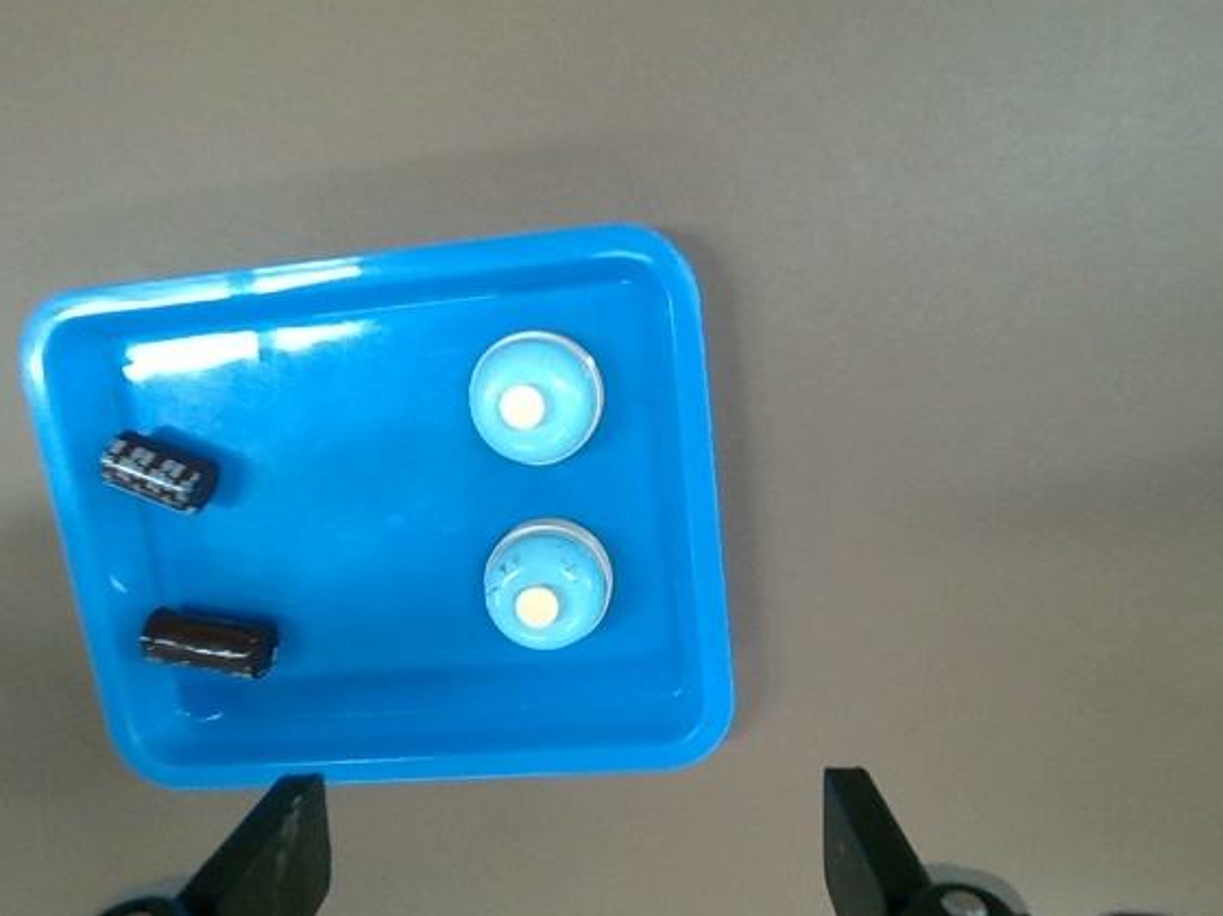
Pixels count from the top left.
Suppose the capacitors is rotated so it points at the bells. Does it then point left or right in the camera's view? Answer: Right.
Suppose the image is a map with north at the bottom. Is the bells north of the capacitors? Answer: No.
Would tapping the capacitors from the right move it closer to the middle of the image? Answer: No.
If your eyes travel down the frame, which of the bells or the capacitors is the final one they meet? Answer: The capacitors.
